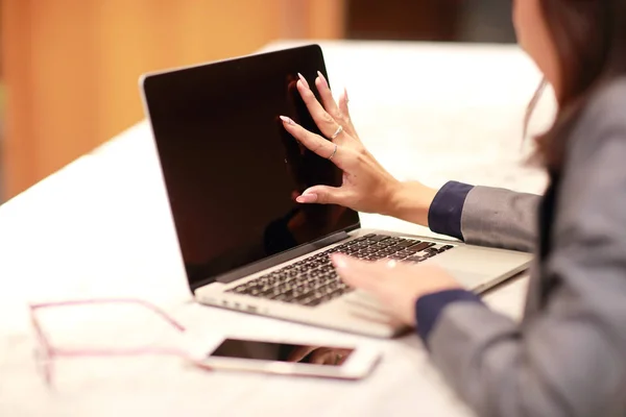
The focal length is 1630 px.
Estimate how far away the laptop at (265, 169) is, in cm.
164.1
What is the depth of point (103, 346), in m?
1.482
